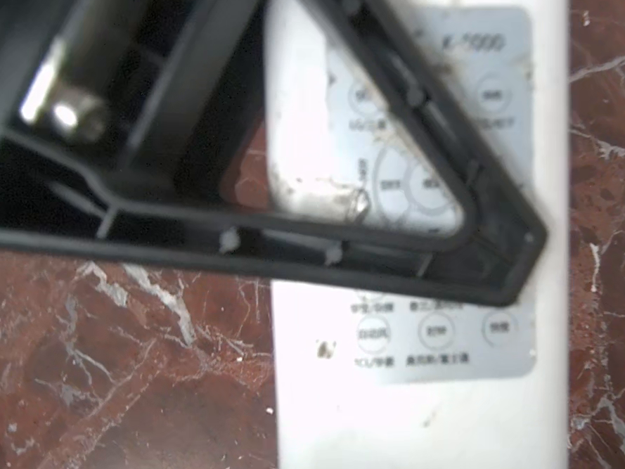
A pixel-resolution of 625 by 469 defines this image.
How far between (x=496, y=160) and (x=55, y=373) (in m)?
0.284

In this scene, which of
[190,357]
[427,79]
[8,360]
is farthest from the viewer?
[8,360]

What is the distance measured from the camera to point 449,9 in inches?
2.91

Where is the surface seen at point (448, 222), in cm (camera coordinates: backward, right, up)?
(-7.5, 2.3, 0.2)

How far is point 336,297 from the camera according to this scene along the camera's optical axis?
0.260ft

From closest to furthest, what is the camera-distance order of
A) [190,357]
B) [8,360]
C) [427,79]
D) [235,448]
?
[427,79] → [235,448] → [190,357] → [8,360]

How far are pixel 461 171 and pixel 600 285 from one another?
0.215 m

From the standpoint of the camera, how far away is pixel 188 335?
0.917 feet

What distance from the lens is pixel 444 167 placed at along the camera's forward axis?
7.2cm

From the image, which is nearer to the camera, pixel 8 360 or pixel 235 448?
pixel 235 448

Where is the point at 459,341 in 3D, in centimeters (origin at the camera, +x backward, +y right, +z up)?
(-7.6, 2.5, -1.7)

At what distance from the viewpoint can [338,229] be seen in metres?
0.073

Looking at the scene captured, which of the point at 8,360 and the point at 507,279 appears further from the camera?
the point at 8,360

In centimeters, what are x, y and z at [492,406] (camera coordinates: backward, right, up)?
(-7.5, 3.0, -2.7)

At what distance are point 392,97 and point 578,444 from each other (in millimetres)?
216

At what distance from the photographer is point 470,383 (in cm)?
7.5

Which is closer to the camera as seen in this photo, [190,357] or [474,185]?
[474,185]

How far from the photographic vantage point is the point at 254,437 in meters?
0.252

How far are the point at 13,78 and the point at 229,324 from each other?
0.210 meters

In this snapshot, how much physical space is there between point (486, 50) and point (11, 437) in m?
0.301

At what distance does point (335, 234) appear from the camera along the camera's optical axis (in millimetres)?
73

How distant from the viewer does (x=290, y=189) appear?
7.9cm

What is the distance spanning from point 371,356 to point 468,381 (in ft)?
0.055
